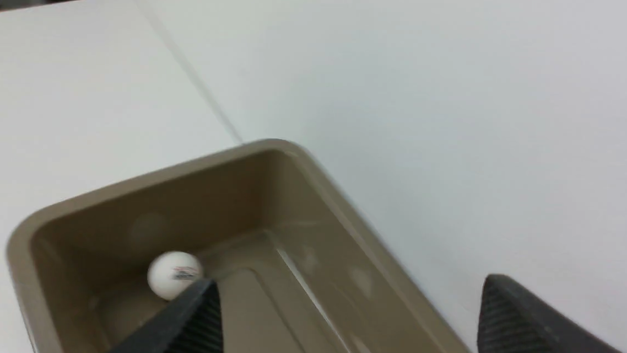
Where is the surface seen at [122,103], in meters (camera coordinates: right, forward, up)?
(-0.234, 0.629, 0.089)

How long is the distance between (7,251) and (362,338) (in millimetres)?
271

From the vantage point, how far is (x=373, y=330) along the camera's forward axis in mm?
396

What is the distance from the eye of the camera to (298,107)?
41.7cm

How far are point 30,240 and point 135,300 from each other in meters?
0.110

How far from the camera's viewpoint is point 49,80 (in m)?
0.645

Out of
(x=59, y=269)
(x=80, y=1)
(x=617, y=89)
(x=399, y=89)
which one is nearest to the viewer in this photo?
(x=617, y=89)

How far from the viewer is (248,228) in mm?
497

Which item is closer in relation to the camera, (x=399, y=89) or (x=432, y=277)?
(x=399, y=89)

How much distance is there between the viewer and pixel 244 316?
0.439 meters

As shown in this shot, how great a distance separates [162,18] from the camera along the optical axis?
2.149 feet

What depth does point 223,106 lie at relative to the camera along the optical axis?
566 mm

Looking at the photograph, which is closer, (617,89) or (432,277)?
(617,89)

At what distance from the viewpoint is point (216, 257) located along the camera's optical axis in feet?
1.576

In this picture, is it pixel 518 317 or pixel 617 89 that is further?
pixel 617 89

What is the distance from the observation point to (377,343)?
0.399 m

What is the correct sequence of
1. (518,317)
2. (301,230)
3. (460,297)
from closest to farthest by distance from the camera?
(518,317)
(460,297)
(301,230)

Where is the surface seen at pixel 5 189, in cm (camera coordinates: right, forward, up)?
(-30.9, 51.9, -1.3)

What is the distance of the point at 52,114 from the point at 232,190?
0.287 m

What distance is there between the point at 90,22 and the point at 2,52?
0.411 ft

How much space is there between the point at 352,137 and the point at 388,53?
0.271ft

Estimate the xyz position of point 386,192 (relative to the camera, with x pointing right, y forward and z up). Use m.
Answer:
(0.053, 0.361, -0.012)

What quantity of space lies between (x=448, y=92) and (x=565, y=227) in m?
0.093
